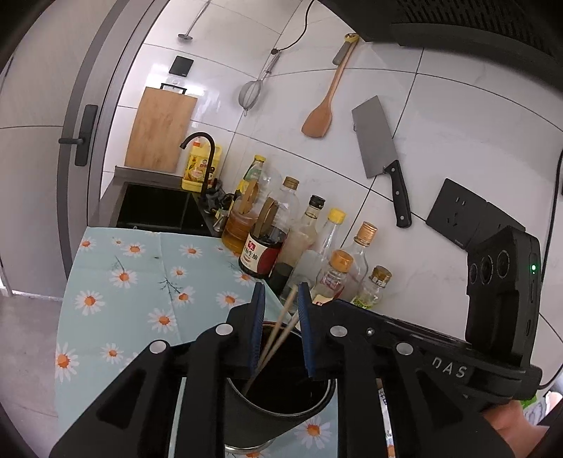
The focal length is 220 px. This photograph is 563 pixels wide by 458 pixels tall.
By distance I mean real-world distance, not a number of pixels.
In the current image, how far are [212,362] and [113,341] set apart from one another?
30.8cm

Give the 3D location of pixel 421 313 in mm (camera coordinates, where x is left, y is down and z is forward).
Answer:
(-242, 136, 306)

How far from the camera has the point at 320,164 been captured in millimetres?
521

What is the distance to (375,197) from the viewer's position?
0.399 meters

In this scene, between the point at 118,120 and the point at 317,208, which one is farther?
the point at 118,120

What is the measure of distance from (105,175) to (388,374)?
44.05 inches

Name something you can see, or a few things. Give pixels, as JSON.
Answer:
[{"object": "dark holder", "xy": [282, 405]}]

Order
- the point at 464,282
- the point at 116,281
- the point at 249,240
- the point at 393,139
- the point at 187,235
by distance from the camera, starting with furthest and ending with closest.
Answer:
1. the point at 187,235
2. the point at 249,240
3. the point at 393,139
4. the point at 116,281
5. the point at 464,282

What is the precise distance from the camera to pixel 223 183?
3.258ft

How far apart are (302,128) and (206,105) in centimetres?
55.7

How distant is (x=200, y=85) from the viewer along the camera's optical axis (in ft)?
2.438

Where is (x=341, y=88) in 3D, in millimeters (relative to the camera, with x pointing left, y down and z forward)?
(-157, -392, 469)

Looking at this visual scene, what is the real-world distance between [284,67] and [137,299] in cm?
91.9

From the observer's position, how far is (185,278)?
43.3 centimetres

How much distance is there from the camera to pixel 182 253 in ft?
1.664

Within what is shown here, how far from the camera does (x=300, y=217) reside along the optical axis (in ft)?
1.626

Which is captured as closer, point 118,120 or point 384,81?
point 384,81

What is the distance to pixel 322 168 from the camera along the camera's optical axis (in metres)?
0.516
